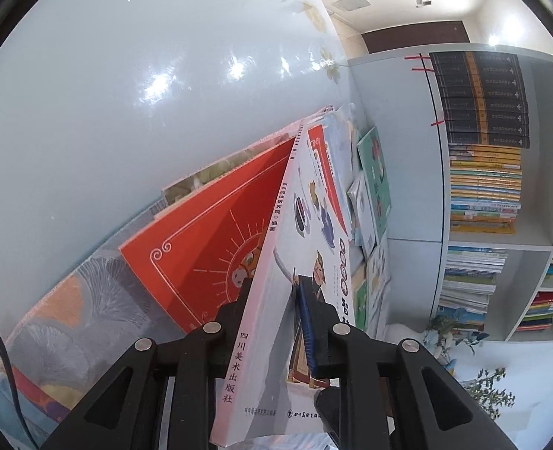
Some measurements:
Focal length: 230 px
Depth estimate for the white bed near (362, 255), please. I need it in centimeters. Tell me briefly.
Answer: I don't see any white bed in this image.
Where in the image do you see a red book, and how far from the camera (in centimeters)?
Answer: (213, 245), 13.5 cm
